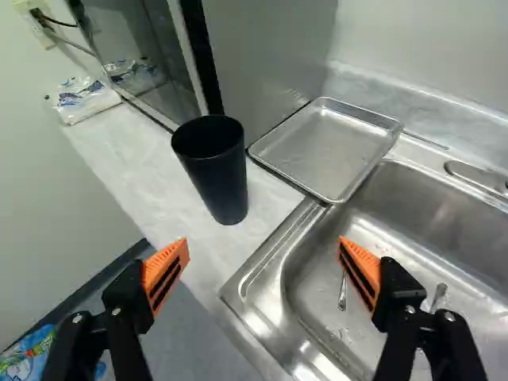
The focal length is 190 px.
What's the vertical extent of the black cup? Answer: about 6.8 inches
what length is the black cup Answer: about 6.0 inches
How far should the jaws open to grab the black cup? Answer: about 3.0 inches
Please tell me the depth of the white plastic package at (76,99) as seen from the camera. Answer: about 22.4 inches
